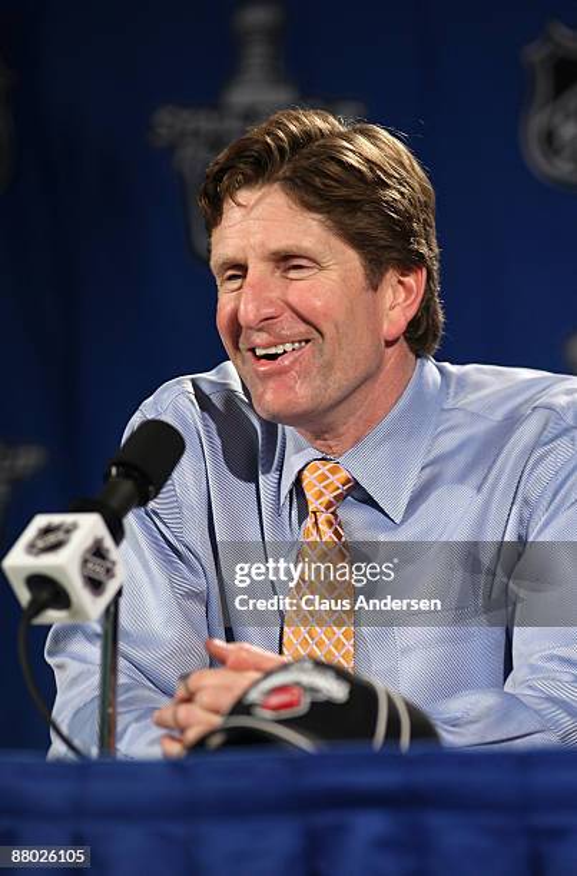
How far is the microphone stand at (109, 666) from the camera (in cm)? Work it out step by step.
Edges: (110, 603), (107, 759)
Actual size ≈ 12.1 cm
Size in the image = √((110 − 107)² + (759 − 603)²) = 156 px
Focal length ≈ 5440 px
Distance from the camera = focal length × actual size / size in the image = 5440 × 12.1 / 156 = 421.9 cm
